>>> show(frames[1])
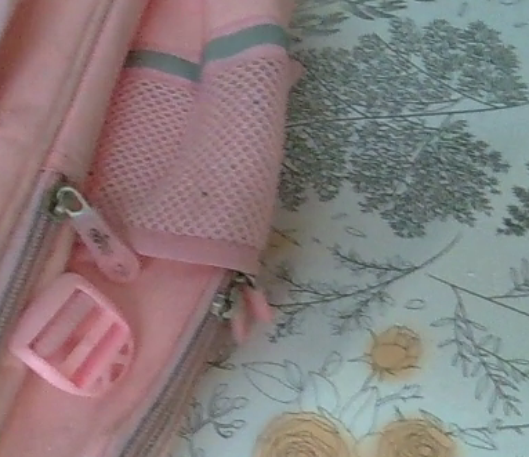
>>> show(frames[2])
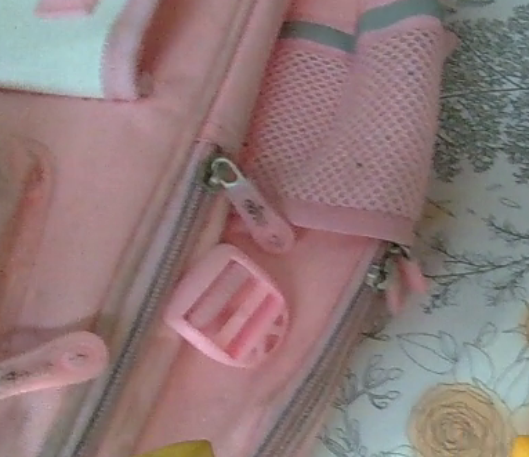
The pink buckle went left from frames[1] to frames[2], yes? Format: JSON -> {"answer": "no"}
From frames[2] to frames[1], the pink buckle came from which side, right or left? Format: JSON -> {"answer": "right"}
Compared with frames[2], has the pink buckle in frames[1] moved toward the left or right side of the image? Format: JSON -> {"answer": "left"}
